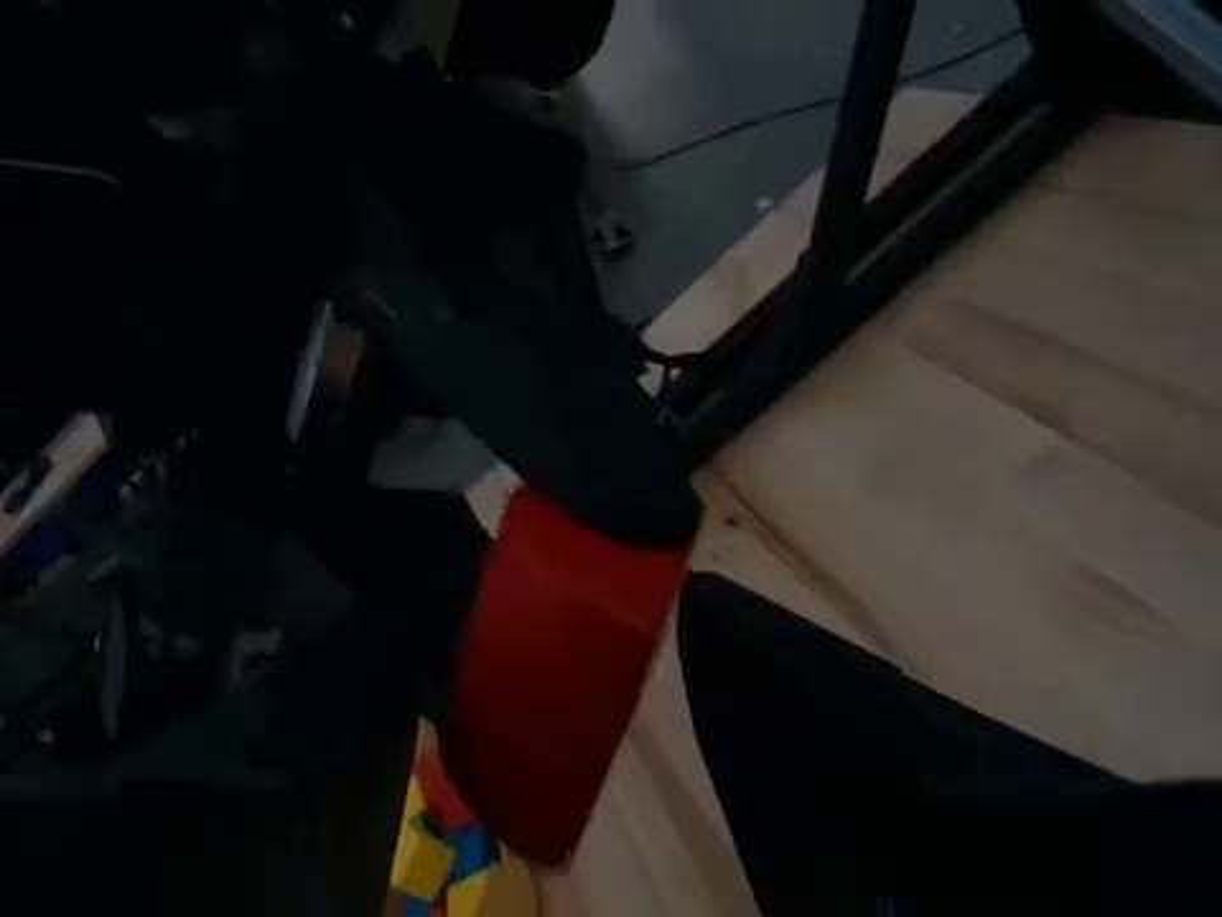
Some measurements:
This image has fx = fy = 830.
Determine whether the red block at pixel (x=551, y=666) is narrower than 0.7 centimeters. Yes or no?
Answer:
no
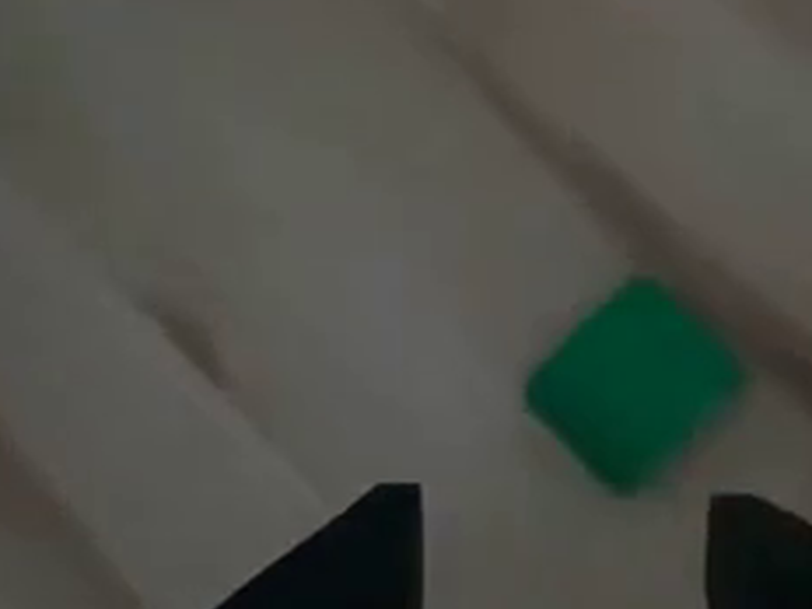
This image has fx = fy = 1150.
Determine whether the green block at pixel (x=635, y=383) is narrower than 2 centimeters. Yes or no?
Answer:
no
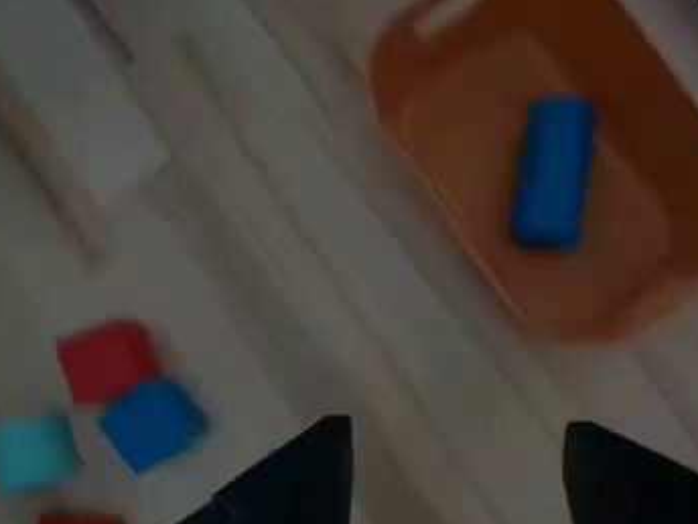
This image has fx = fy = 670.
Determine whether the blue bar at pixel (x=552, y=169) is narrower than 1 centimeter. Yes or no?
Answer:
no
